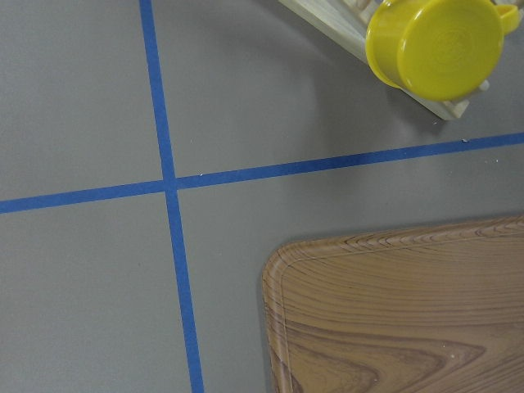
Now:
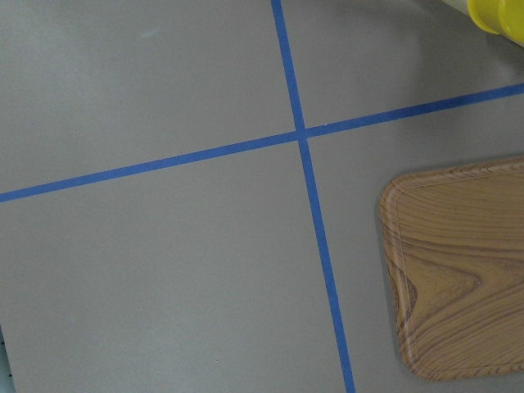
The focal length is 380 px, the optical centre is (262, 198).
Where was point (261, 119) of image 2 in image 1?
[118, 162]
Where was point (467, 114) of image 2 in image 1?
[365, 175]
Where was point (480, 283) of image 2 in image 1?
[377, 380]
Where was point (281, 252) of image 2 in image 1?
[133, 339]
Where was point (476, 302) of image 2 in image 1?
out of view
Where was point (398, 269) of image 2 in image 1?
[281, 364]
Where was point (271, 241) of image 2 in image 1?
[120, 324]
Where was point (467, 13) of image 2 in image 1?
[366, 62]
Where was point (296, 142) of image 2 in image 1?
[163, 193]
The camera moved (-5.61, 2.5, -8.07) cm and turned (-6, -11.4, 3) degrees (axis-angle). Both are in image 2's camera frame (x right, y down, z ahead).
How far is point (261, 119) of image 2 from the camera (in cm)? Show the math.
In image 1: (118, 162)
Lens distortion: small
With the camera's turn undone = (118, 162) rotated by (6, 11.4, -3) degrees = (195, 130)
Shift in x = 195 - 261 = -66 px
Pixels from centre = 195 - 262 = -67 px
Depth = (focal length · move right - pixels from centre · move ahead) / shift = (380 · (-5.61) - (-67) · (-8.07)) / (-66) = (-2131.8 - 540.69) / (-66) = -2672.49 / (-66) = 40.5 cm
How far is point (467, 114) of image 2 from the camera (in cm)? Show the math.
In image 1: (365, 175)
Lens distortion: small
With the camera's turn undone = (365, 175) rotated by (6, 11.4, -3) degrees = (451, 123)
Shift in x = 451 - 467 = -16 px
Pixels from centre = 451 - 262 = 189 px
Depth = (focal length · move right - pixels from centre · move ahead) / shift = (380 · (-5.61) - 189 · (-8.07)) / (-16) = (-2131.8 - (-1525.23)) / (-16) = -606.57 / (-16) = 37.9 cm
